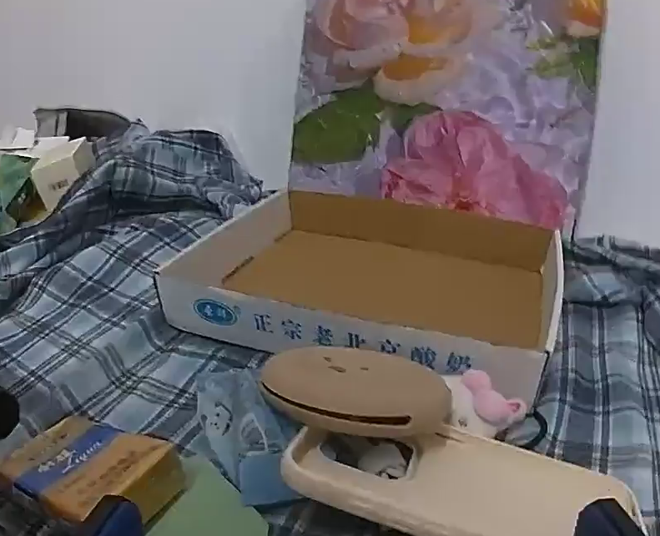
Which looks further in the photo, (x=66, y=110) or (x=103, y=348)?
(x=66, y=110)

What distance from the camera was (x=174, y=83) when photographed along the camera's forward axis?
635 mm

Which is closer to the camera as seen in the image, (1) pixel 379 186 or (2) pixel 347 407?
(2) pixel 347 407

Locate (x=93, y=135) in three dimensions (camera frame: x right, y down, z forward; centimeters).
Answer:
(-32.8, -19.4, 64.8)

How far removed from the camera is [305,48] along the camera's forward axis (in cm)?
51.4

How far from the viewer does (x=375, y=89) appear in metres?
0.482

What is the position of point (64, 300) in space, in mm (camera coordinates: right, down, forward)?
(-217, 19, 380)

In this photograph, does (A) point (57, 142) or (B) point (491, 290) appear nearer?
(B) point (491, 290)

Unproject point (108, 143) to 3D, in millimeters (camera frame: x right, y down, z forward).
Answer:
(-281, -167, 602)

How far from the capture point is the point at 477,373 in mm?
232

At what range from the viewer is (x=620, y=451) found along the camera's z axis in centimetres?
21.7

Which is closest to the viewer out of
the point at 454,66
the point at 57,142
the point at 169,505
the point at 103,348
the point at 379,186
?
the point at 169,505

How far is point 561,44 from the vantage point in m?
0.385

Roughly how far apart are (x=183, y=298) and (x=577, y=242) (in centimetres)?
32.5

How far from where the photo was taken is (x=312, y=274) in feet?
1.280

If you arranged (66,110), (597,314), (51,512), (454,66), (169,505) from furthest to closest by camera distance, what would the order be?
(66,110)
(454,66)
(597,314)
(169,505)
(51,512)

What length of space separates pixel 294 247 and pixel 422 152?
15.2cm

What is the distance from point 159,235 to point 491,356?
325 millimetres

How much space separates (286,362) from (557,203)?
0.996ft

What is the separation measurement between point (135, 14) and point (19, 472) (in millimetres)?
645

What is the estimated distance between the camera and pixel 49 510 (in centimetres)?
15.7

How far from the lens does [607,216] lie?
0.468 meters

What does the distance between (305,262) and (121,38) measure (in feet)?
1.632
